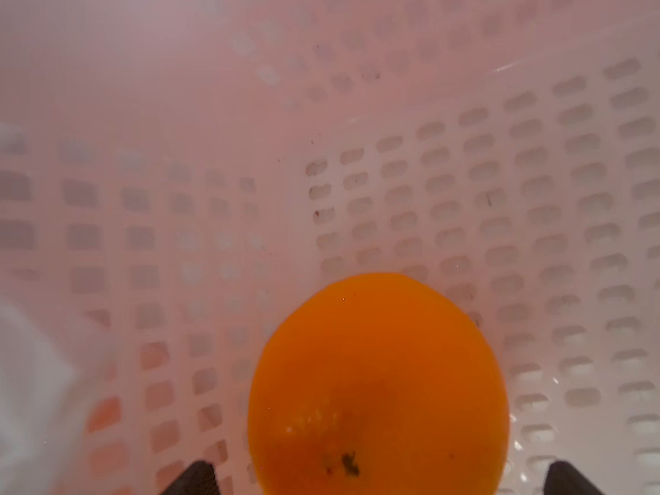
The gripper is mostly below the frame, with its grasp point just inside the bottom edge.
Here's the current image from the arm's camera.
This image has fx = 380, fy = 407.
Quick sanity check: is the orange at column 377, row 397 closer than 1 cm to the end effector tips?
No.
